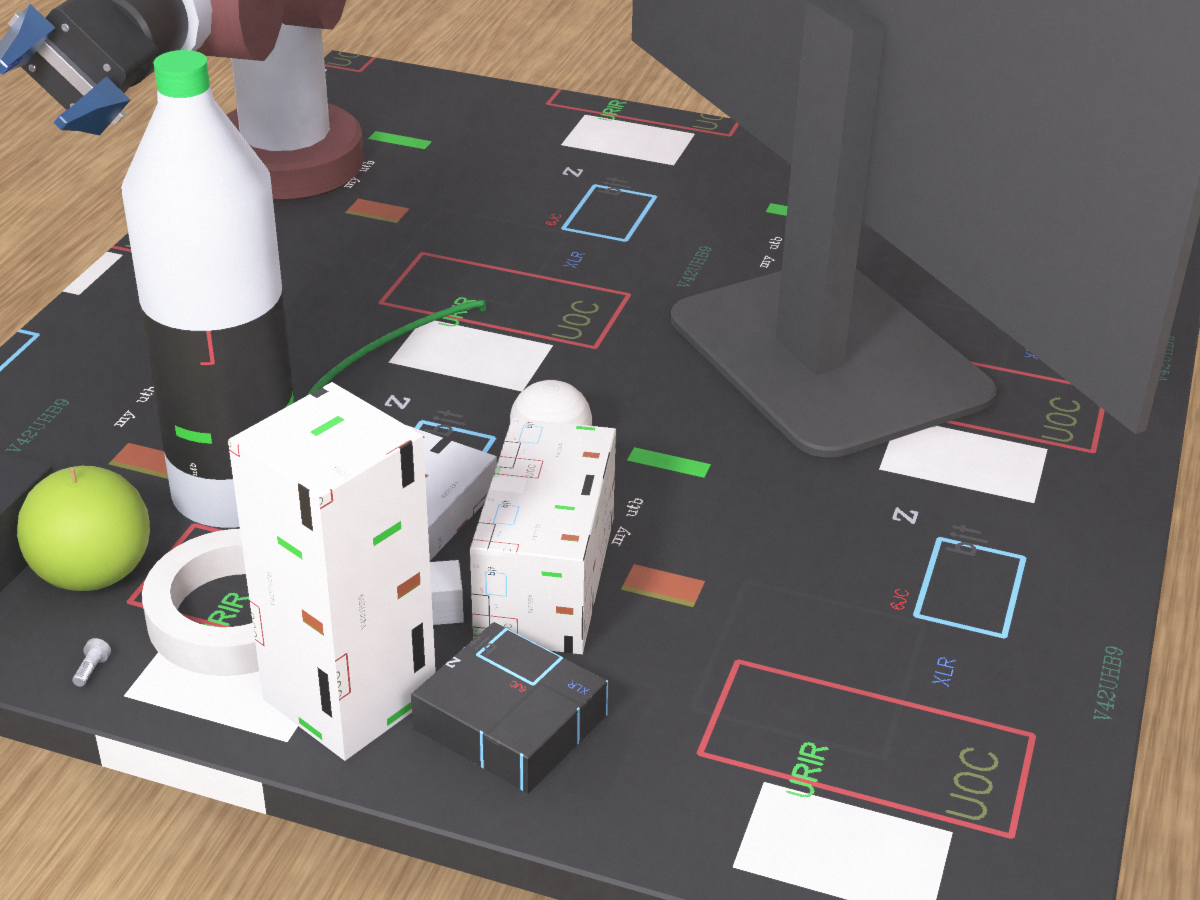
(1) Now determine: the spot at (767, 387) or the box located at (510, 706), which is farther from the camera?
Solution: The spot at (767, 387)
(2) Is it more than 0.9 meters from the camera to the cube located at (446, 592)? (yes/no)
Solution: Yes
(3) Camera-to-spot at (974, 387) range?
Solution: 1.306 meters
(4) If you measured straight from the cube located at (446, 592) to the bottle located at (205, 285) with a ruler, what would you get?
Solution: 0.235 meters
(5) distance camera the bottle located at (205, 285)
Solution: 1.068 meters
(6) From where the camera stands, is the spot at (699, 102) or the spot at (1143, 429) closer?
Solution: The spot at (1143, 429)
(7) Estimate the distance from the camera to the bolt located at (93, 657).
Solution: 1.064 meters
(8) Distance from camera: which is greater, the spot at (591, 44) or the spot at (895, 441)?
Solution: The spot at (591, 44)
